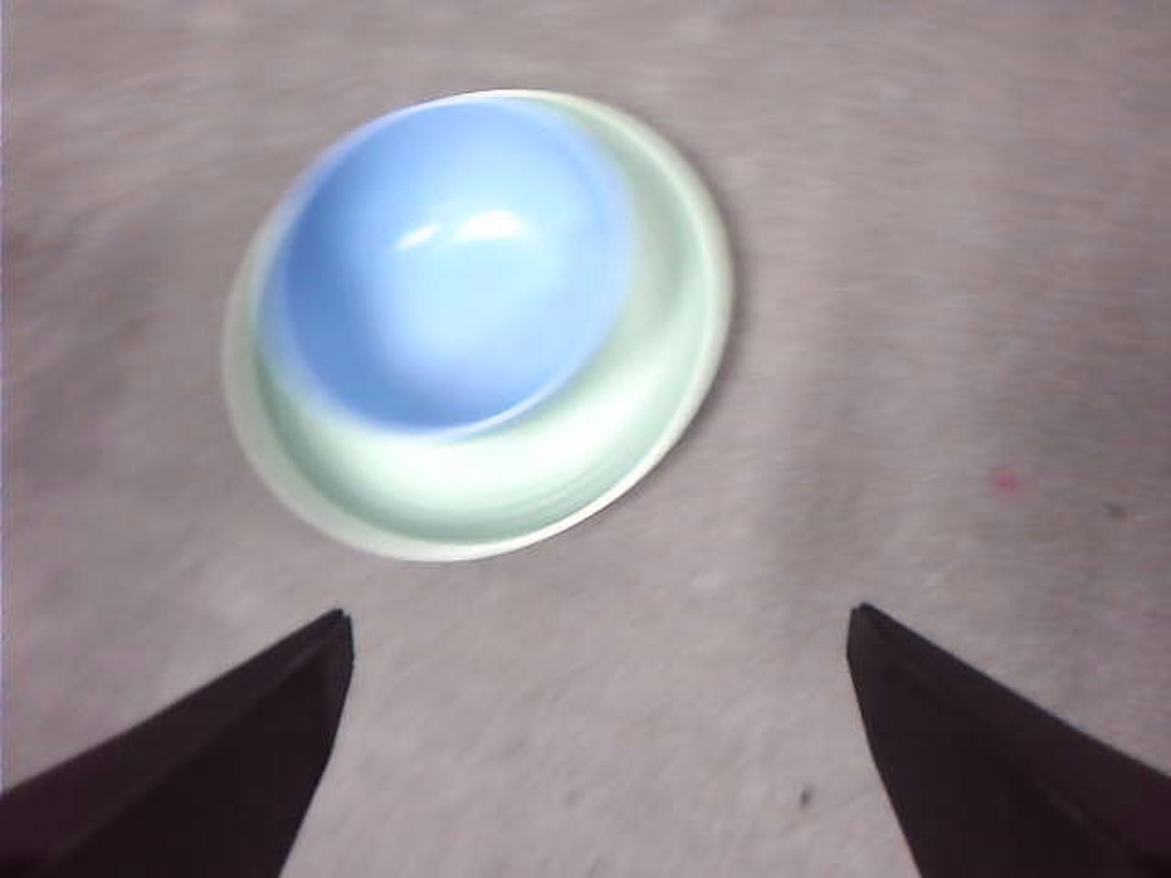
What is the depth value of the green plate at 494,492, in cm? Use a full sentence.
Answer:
The camera sees the green plate at 494,492 at a depth of 32.8 cm.
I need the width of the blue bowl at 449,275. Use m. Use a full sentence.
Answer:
Edge to edge, the blue bowl at 449,275 spans 0.136 m.
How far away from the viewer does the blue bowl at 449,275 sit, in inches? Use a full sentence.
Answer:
The distance between the lens and the blue bowl at 449,275 is 14.3 in.
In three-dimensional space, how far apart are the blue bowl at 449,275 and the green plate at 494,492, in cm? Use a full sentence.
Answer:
The real-world distance between the blue bowl at 449,275 and the green plate at 494,492 is approximately 10.3 cm.
